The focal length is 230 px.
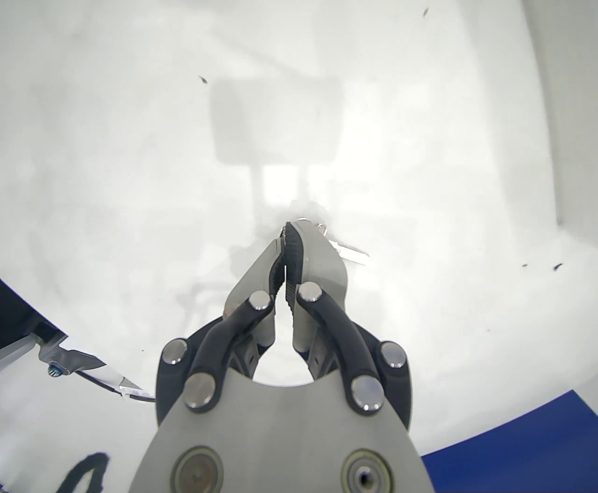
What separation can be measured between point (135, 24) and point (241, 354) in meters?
0.160

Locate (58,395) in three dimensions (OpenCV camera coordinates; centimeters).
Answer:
(-148.0, 100.7, 128.3)

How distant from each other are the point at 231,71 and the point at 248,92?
13 millimetres

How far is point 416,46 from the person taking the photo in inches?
4.05

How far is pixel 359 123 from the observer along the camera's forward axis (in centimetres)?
11.9

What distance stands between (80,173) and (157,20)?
0.098m

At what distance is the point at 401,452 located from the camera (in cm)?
4.7

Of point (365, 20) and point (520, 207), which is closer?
point (365, 20)

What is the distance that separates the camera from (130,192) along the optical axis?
0.136m

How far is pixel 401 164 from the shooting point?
12.7 cm

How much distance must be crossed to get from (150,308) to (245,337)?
0.139 metres

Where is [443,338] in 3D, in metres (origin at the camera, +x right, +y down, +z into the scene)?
(0.134, 0.087, 0.186)

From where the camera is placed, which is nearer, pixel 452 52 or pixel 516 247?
pixel 452 52

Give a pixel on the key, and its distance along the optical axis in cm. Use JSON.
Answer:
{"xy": [350, 254], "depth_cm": 15.2}

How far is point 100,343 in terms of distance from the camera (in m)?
0.193

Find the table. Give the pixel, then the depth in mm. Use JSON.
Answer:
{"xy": [140, 140], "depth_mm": 124}

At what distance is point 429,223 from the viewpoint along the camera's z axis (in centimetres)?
14.2

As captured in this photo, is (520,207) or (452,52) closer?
(452,52)

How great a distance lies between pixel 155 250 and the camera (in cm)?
15.4
